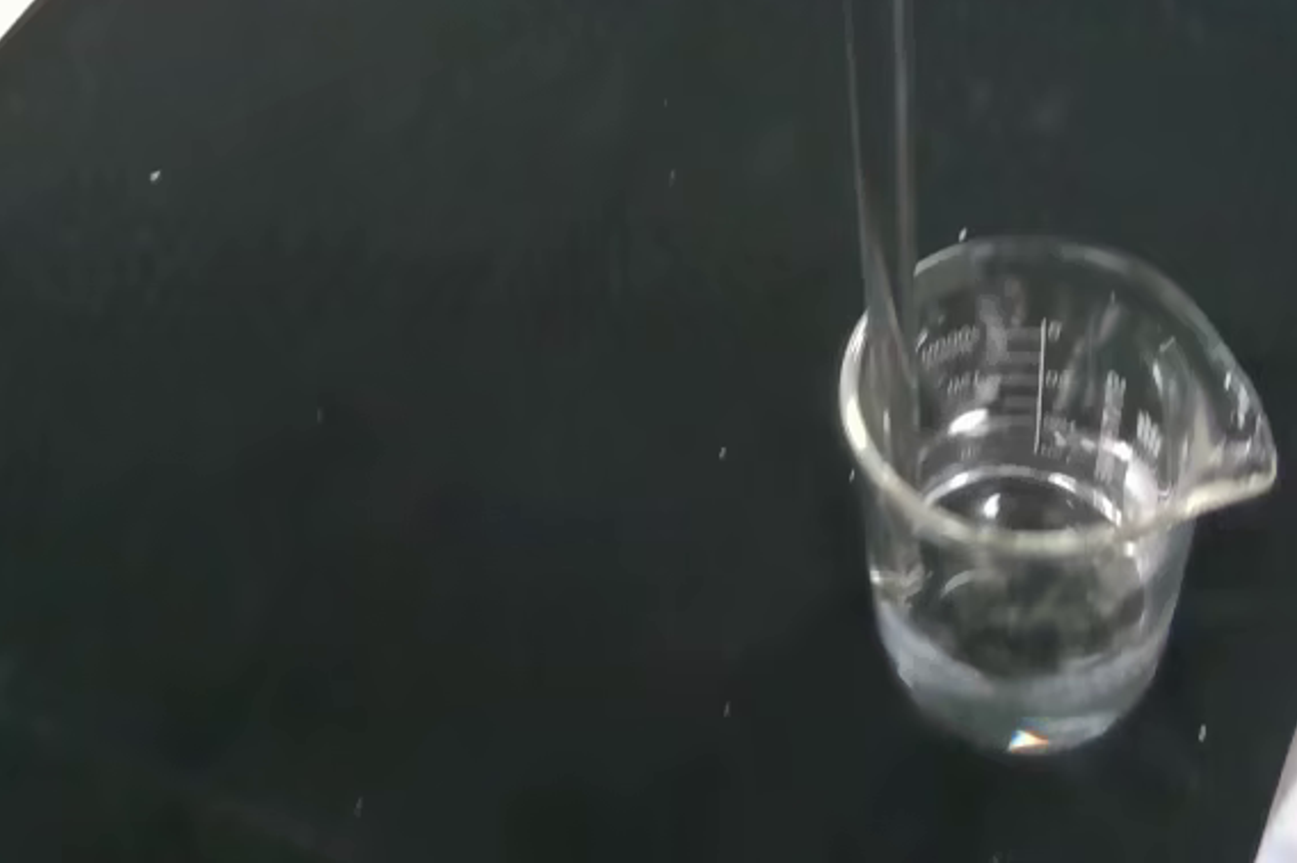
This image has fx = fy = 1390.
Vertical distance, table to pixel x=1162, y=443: 6cm
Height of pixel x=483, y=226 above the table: 0cm
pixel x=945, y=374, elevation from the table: 6cm
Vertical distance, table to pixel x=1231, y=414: 9cm
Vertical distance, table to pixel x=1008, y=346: 7cm
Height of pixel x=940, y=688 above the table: 2cm
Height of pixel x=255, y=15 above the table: 0cm
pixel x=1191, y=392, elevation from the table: 8cm
